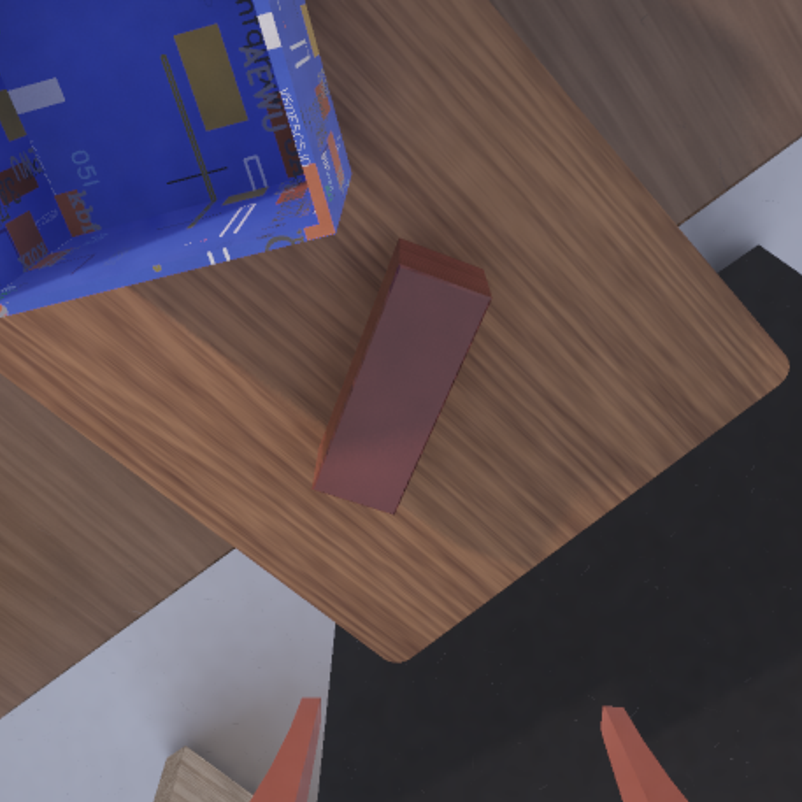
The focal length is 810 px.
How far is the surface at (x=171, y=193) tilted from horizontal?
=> Roughly 0 degrees.
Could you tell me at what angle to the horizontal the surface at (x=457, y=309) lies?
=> Roughly 0 degrees.
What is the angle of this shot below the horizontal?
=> Roughly 64 degrees.
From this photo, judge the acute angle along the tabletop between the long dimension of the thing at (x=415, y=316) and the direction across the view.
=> Roughly 69 degrees.
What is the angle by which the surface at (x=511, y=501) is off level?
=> Roughly 0 degrees.
